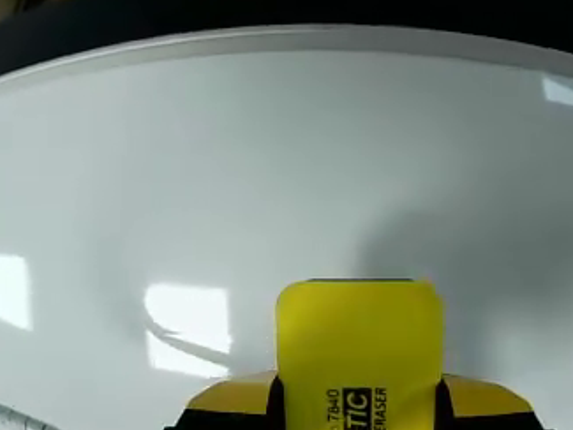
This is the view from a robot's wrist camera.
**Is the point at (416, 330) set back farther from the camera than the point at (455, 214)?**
No.

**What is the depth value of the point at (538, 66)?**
0.154m.

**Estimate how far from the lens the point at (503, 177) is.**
0.156m.

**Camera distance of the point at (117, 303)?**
0.191m.

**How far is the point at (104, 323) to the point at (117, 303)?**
0.017m.

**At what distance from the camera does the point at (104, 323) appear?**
0.193m.

